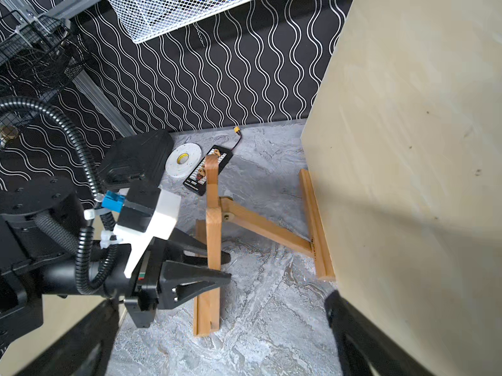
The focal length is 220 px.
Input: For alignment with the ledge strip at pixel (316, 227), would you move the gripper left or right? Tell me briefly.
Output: Right, that's it.
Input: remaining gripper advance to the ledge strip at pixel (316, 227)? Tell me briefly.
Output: The ledge strip at pixel (316, 227): 227 mm.
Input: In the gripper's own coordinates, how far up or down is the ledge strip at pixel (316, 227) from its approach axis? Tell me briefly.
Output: Shift 122 mm down.
